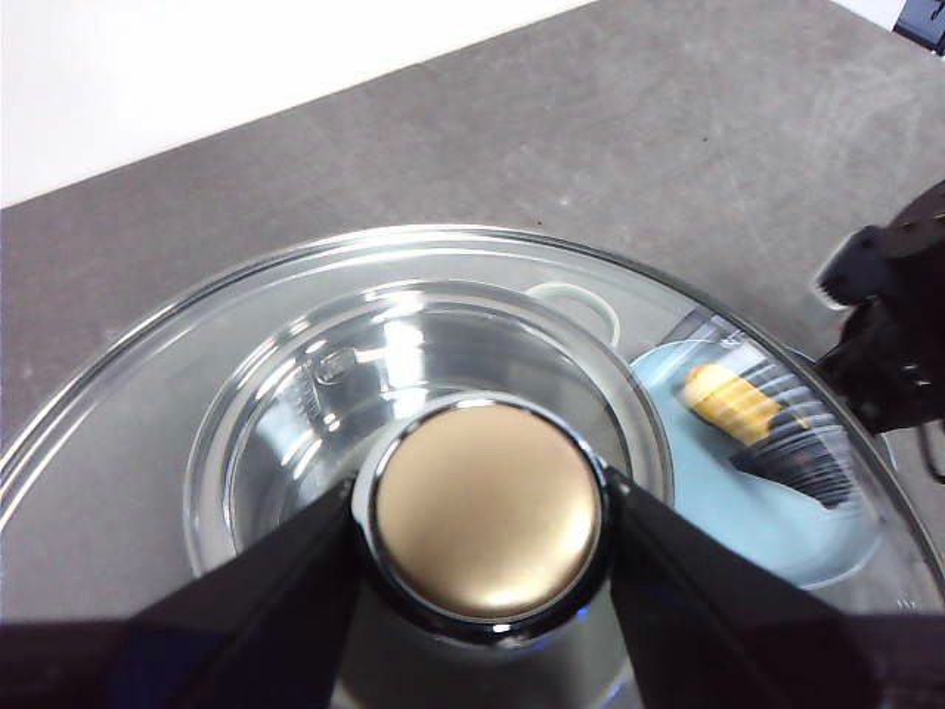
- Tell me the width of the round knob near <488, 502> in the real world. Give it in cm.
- 3.5 cm.
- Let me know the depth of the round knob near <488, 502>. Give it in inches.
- 4.1 in.
